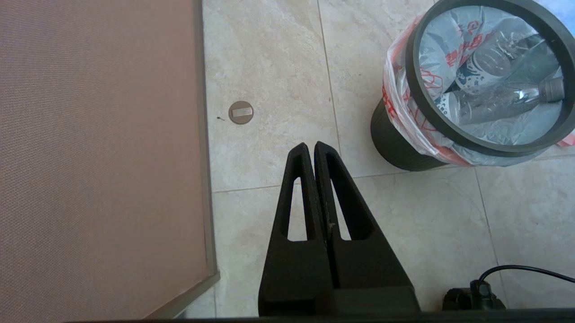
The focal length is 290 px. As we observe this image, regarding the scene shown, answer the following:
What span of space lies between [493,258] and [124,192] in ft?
2.393

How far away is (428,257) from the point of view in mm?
630

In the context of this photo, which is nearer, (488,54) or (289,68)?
(488,54)

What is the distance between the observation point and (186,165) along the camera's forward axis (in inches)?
20.62

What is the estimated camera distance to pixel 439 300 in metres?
0.614

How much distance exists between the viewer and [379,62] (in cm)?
74.6

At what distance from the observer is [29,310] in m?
0.233

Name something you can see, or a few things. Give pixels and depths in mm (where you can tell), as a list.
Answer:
- small round dark grey-black bin [395, 143]: 570 mm
- small round metal floor plug [241, 112]: 703 mm
- brown wall panel [99, 135]

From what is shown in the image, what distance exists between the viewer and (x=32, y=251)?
0.785ft

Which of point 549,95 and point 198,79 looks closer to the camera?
point 549,95

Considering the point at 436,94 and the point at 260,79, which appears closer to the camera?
the point at 436,94

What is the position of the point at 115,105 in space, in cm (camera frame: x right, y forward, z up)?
(-20.7, 36.2, 7.5)

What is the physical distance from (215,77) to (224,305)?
0.523 m

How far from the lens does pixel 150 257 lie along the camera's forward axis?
0.391 meters

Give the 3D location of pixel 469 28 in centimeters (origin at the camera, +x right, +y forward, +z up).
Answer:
(28.7, 44.2, 21.1)

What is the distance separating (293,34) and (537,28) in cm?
49.9

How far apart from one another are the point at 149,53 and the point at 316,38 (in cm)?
45.2

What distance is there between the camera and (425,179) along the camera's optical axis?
0.660 metres
